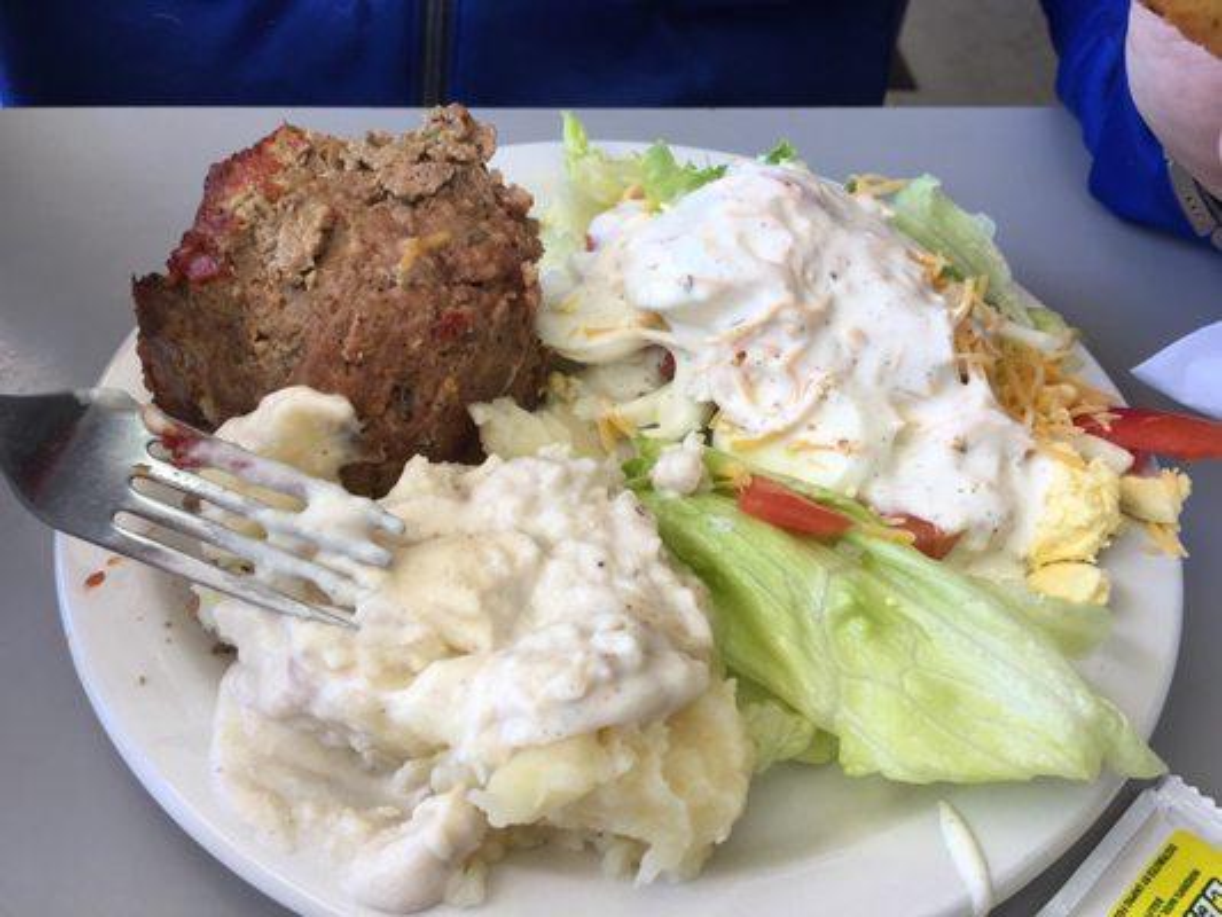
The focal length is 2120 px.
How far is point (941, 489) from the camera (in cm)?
47.6
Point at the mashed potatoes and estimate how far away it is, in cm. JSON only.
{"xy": [480, 682], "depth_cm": 39.7}
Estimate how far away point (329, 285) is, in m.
0.454
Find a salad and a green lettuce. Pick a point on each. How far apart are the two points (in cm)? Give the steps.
Salad: at (851, 459), depth ≈ 47.3 cm
Green lettuce: at (897, 654), depth ≈ 43.7 cm
Difference in the image plane ≈ 4.1 cm
Depth difference = 47.3 − 43.7 = 3.6 cm
Straight-line distance = √(difference in the image plane² + depth difference²) = √(4.1² + 3.6²) = 5.5 cm
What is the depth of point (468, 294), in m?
0.458
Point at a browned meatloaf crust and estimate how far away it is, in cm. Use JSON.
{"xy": [354, 290], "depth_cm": 45.2}
